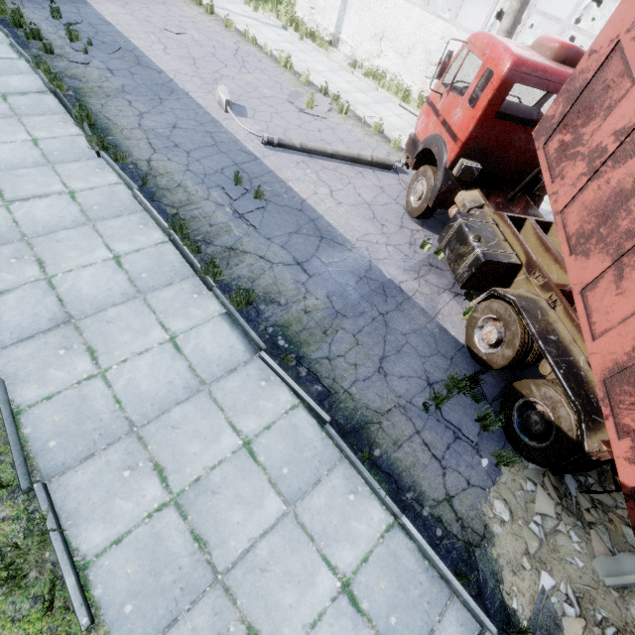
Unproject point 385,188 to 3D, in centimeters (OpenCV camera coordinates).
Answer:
(199, -379, 928)

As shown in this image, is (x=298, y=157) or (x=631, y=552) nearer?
(x=631, y=552)

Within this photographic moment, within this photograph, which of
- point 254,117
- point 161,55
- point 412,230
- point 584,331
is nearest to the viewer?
point 584,331

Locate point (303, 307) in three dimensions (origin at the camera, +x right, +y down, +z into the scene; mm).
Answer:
(-270, -195, 5949)

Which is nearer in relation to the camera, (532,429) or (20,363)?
(20,363)

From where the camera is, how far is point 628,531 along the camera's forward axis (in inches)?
183

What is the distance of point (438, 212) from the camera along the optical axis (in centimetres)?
917

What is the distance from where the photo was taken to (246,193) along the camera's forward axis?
7.54m

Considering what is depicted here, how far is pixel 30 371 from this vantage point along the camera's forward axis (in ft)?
13.8

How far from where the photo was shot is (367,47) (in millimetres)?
15430

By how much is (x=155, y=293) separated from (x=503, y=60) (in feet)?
24.1

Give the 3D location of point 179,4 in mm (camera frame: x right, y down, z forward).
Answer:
(-6355, -14373, 14578)

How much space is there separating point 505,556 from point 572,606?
2.91ft

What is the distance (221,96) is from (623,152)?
32.2ft

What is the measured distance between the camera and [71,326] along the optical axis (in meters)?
4.69

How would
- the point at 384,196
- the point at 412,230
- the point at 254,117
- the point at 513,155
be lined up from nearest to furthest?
the point at 513,155 → the point at 412,230 → the point at 384,196 → the point at 254,117

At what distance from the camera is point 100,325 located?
4.80 m

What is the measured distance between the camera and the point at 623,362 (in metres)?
3.58

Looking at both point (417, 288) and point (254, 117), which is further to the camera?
point (254, 117)

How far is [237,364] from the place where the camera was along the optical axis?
492 centimetres

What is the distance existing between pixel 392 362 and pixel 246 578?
3692 millimetres

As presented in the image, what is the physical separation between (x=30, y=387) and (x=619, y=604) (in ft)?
25.9

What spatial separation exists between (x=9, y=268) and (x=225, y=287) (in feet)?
10.7
